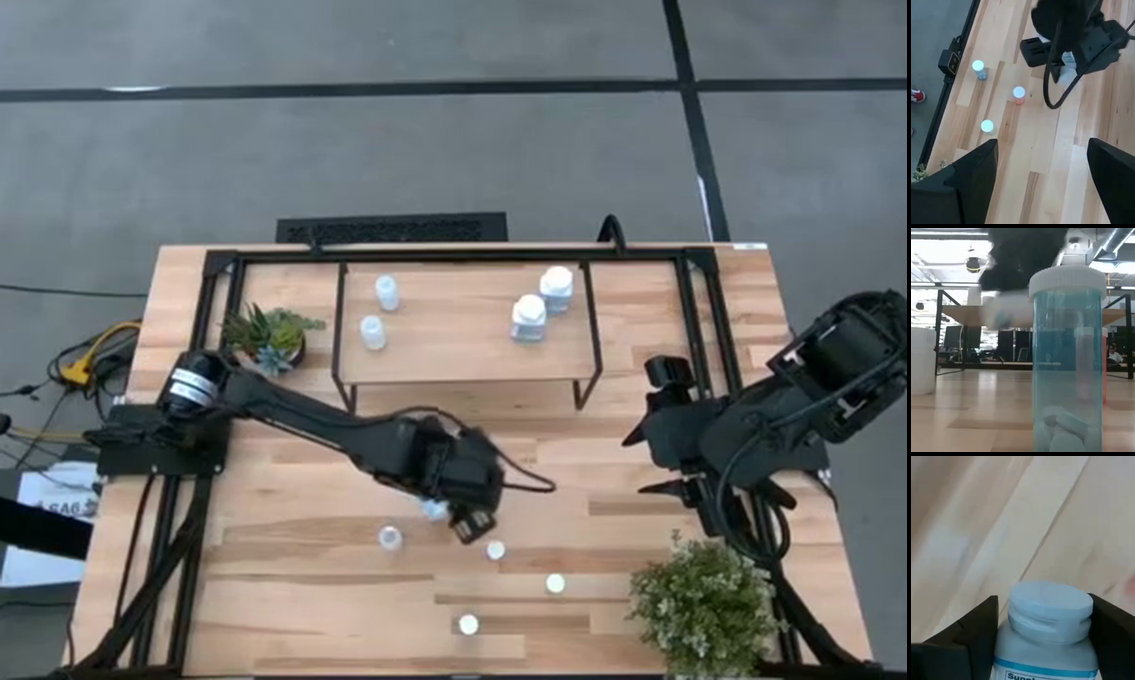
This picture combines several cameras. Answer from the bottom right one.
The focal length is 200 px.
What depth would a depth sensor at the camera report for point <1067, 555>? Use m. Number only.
0.19
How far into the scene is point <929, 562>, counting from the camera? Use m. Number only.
0.18
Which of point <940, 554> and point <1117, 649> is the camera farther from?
point <940, 554>
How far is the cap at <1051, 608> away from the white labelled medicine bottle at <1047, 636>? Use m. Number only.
0.01
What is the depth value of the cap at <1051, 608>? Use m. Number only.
0.08
